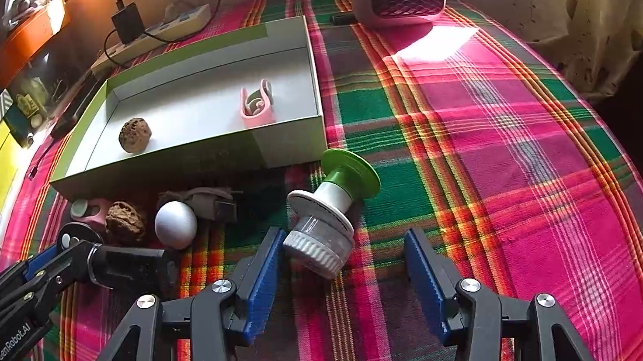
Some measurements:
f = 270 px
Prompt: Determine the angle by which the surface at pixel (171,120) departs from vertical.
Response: 88 deg

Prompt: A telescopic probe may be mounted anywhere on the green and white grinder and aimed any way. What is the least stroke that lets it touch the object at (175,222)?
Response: 0.06 m

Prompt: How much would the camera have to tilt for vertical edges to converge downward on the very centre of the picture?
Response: 36 deg

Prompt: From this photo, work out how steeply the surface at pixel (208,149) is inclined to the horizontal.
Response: 89 deg

